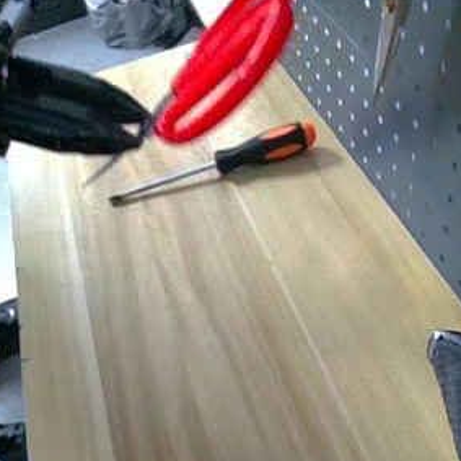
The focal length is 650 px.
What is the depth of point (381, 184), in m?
0.498
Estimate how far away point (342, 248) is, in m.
0.458
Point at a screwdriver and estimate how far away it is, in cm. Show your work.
Pixel: (285, 140)
Opposite edges: (109, 200), (315, 132)
Span in pixels = √((315 − 109)² + (200 − 132)²) = 217 px
Actual span ≈ 18.1 cm
Distance = focal length × actual span ÷ span in pixels = 650 × 18.1 ÷ 217 = 54.2 cm
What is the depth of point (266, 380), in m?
0.396
